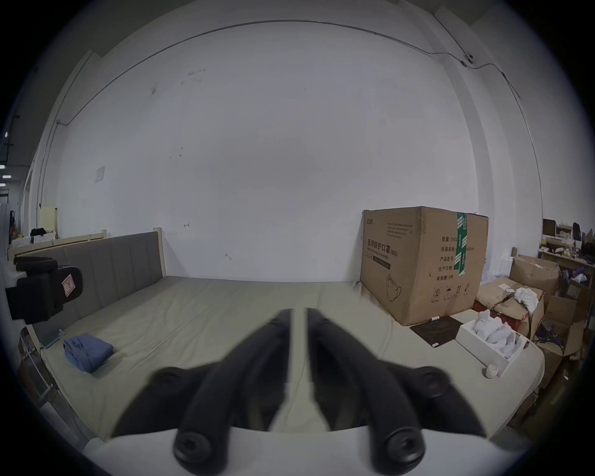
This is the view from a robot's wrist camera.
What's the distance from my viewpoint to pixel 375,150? Close to 1099 mm.
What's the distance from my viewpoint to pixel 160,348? Close to 404 mm.
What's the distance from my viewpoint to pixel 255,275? Close to 1180 mm.
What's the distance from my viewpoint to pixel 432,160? Close to 1096 mm.
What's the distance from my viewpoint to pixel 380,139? Close to 1087 mm.
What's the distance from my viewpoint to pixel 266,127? Close to 1072 mm.
